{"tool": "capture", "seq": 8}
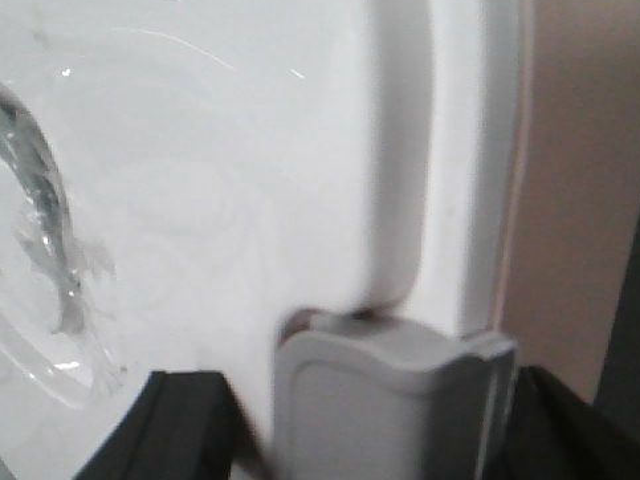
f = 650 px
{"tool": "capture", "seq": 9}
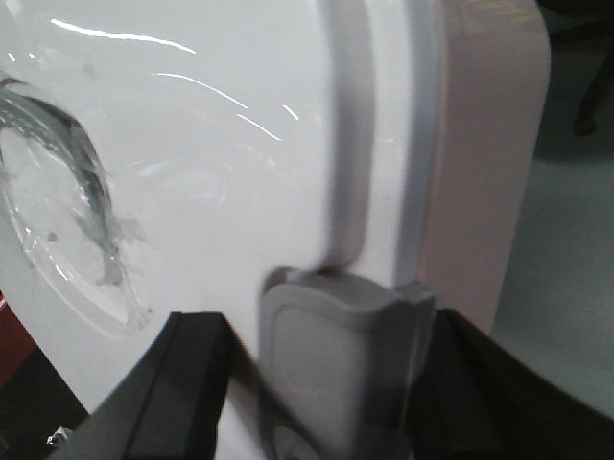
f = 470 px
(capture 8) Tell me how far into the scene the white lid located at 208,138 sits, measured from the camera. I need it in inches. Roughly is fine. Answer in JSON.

{"estimate_in": 4}

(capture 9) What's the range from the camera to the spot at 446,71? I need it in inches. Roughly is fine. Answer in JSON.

{"estimate_in": 4}

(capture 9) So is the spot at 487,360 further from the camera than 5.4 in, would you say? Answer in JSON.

{"estimate": false}

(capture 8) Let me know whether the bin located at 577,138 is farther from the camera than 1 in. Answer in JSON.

{"estimate": true}

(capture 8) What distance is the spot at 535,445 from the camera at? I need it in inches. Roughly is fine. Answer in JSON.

{"estimate_in": 3}

